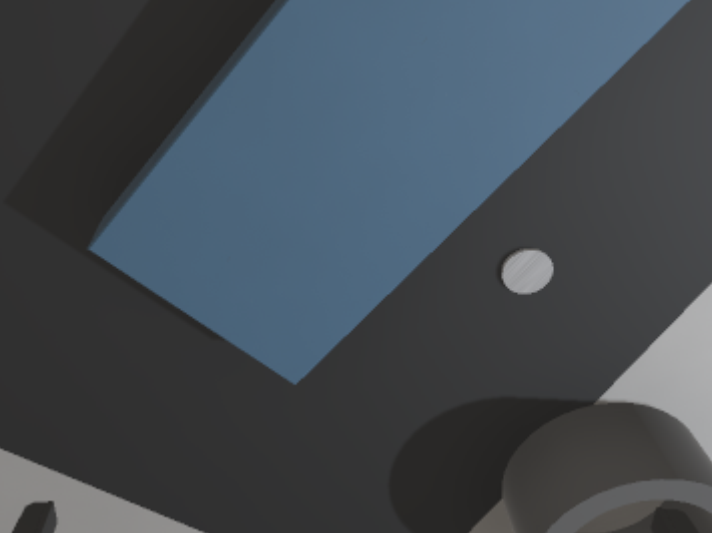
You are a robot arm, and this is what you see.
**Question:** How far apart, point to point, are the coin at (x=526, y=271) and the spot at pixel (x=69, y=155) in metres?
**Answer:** roughly 0.198 m

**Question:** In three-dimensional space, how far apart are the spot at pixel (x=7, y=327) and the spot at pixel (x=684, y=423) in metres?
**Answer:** roughly 0.323 m

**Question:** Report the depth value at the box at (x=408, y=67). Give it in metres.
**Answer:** roughly 0.249 m

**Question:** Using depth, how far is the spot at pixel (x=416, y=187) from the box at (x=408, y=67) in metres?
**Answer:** roughly 0.045 m

